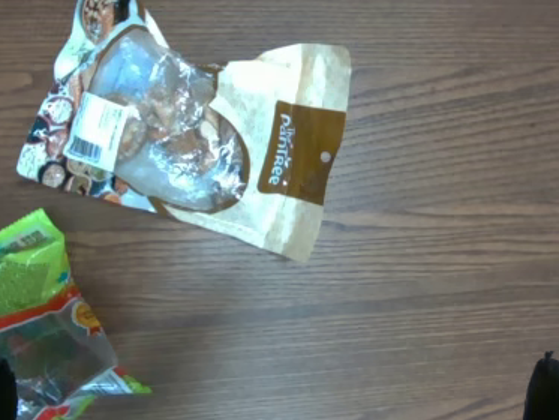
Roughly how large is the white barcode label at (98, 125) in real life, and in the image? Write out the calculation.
True size ~ 4.5 cm
Edge pixels: (87, 163), (106, 101)
Apparent size = sqrt((106 - 87)**2 + (163 - 101)**2) = 65 px
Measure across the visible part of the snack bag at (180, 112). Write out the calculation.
True size ~ 21.5 cm
Edge pixels: (54, 72), (332, 160)
Apparent size = sqrt((332 - 54)**2 + (160 - 72)**2) = 292 px
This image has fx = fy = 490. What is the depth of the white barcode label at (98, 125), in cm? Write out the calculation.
Depth = focal length * true size / apparent size = 490 * 4.5 / 65 = 33.9 cm
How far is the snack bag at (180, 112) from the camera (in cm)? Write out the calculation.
Depth = focal length * true size / apparent size = 490 * 21.5 / 292 = 36.1 cm
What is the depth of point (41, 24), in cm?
36.9
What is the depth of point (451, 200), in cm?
41.3
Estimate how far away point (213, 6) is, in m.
0.390
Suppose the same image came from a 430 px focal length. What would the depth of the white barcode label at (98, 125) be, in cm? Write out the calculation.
Depth = focal length * true size / apparent size = 430 * 4.5 / 65 = 29.8 cm
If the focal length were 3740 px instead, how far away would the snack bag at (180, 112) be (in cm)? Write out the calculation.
Depth = focal length * true size / apparent size = 3740 * 21.5 / 292 = 275.4 cm
